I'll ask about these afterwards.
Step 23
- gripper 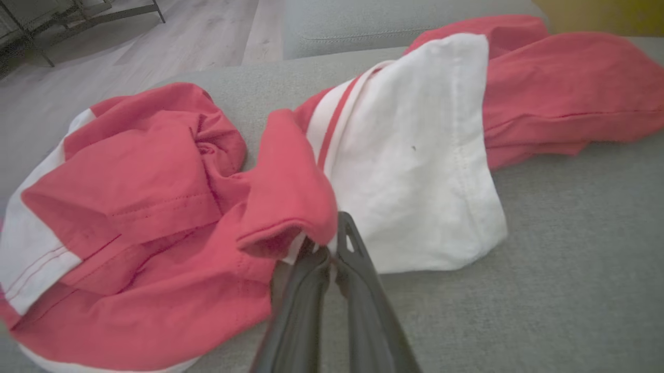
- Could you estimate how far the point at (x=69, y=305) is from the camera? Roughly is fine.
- about 5 inches
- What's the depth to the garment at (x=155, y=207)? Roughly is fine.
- about 5 inches
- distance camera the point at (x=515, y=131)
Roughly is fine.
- about 6 inches
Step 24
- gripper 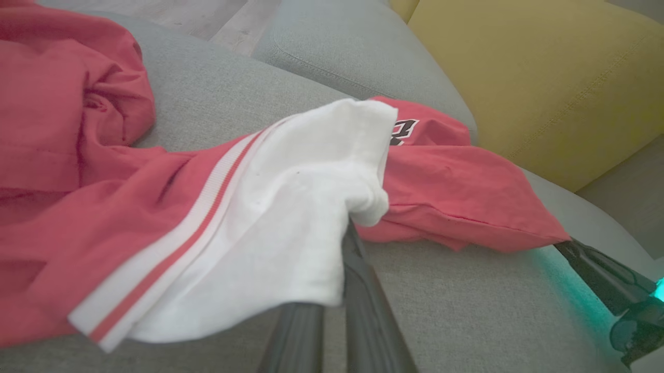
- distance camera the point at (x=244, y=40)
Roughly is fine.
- about 47 inches
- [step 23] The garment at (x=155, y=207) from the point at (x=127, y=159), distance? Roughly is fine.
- about 2 inches
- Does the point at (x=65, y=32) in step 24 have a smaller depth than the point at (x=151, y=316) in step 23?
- no
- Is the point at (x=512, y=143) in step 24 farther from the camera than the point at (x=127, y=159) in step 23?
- yes
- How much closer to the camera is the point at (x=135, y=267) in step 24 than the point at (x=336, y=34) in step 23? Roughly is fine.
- 15 inches
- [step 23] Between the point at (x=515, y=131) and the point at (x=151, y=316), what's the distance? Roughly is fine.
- about 9 inches
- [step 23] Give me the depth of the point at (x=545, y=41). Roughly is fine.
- about 7 inches
